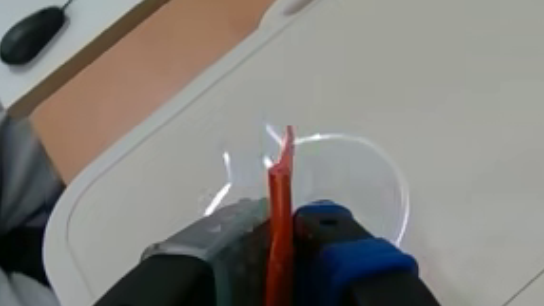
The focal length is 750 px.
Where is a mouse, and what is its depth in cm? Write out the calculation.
Pixel: (21, 44)
Edge pixels: (4, 61), (58, 8)
Apparent size = √((58 − 4)² + (61 − 8)²) = 76 px
Actual size ≈ 10.2 cm
Depth = focal length × actual size / apparent size = 750 × 10.2 / 76 = 100.7 cm
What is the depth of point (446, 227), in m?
0.372
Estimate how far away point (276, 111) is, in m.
0.456
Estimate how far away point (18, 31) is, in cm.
98.9
